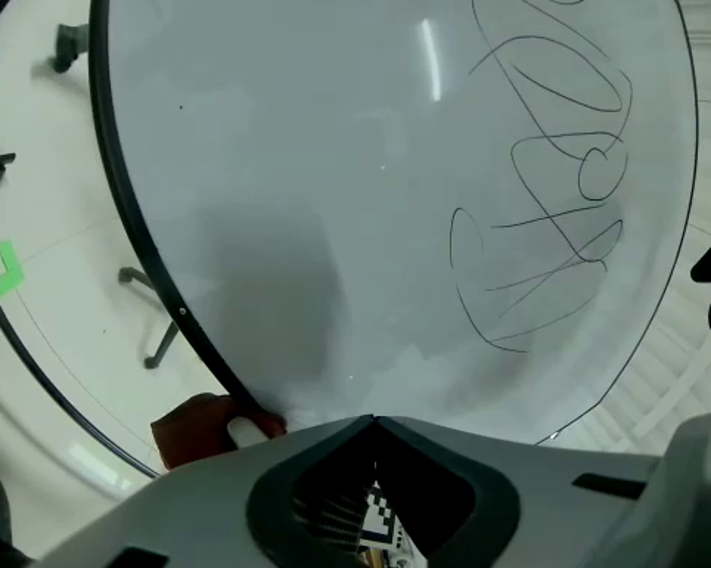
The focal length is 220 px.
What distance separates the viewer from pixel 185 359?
101.4 centimetres

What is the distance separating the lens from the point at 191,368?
1.028 m

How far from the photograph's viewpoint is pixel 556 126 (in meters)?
0.119

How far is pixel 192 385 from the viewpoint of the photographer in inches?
39.30

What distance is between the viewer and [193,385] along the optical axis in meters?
1.006
